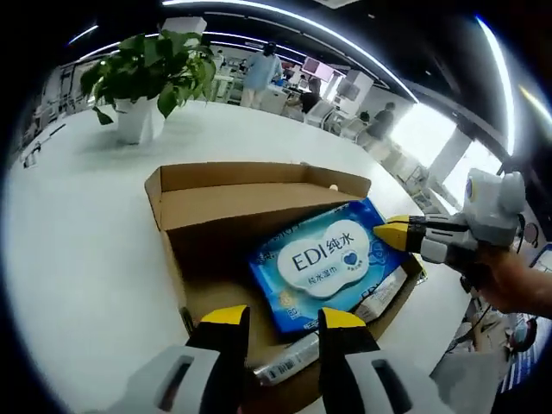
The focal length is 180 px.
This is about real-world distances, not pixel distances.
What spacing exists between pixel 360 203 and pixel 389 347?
9.11 inches

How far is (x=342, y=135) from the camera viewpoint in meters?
2.629

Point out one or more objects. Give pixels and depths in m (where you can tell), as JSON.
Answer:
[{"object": "slim tube", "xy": [289, 362], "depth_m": 0.134}, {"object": "potted green plant", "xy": [151, 73]}]

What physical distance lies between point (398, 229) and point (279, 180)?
236mm

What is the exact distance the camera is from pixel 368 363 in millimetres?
48

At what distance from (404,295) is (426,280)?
0.939ft

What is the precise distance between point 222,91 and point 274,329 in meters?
3.187

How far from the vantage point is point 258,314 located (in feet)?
0.600

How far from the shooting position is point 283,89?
7.714 feet

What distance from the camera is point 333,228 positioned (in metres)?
0.206

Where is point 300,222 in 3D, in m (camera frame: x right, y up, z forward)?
(0.020, 0.001, 0.213)

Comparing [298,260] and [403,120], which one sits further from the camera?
[403,120]

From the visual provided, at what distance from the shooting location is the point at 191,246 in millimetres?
157

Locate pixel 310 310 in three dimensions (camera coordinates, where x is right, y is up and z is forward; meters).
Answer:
(0.027, -0.088, 0.166)

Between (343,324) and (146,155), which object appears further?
(146,155)

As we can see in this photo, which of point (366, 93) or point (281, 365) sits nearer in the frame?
point (281, 365)

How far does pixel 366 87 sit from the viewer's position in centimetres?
378.0

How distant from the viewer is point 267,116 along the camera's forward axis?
749 mm
